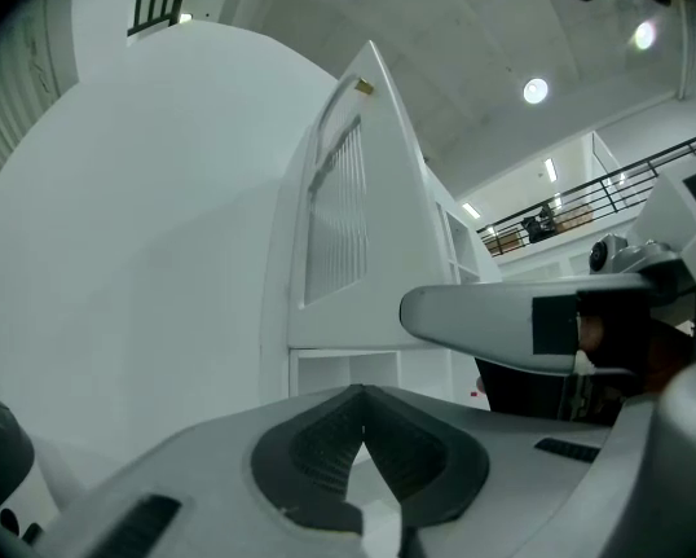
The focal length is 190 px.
Of the spot at pixel (x=494, y=272) and the spot at pixel (x=252, y=361), the camera is closer to the spot at pixel (x=252, y=361).
Comparing the spot at pixel (x=361, y=367) with the spot at pixel (x=454, y=121), the nearer to the camera is the spot at pixel (x=361, y=367).
Seen from the camera, the spot at pixel (x=458, y=181) lies at a depth of 4.11 m.
The distance from the camera to the spot at pixel (x=432, y=115) comes out to 3.38 m.
In the real scene, the spot at pixel (x=454, y=121) and the spot at pixel (x=361, y=367) are separated by 5.33 m, point to point.
